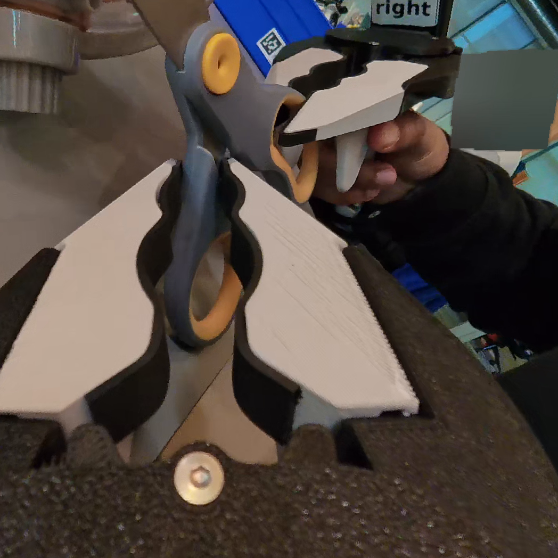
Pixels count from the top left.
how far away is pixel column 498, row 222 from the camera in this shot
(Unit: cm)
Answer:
Roughly 37 cm.
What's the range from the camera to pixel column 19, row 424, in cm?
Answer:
Roughly 6 cm.
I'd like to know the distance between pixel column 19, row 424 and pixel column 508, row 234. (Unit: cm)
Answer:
Roughly 39 cm.
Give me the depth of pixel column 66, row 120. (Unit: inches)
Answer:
Roughly 6 in.
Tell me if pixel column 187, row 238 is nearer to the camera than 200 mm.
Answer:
Yes.
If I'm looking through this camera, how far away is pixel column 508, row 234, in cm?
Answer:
Roughly 38 cm.
